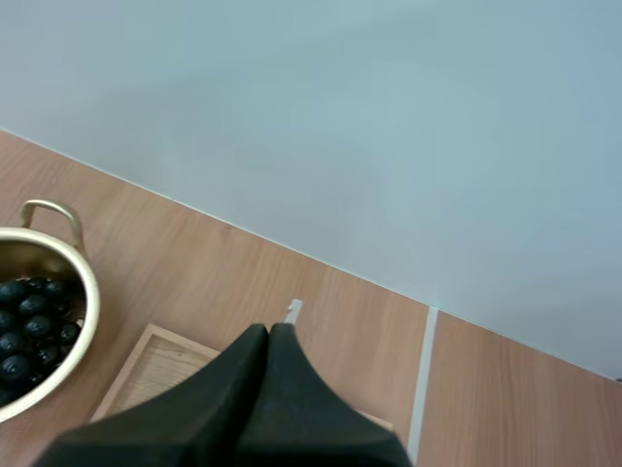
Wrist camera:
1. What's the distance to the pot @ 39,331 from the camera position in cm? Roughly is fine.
30 cm
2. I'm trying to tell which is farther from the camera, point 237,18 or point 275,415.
Point 237,18
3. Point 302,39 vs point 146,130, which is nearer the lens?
Point 302,39
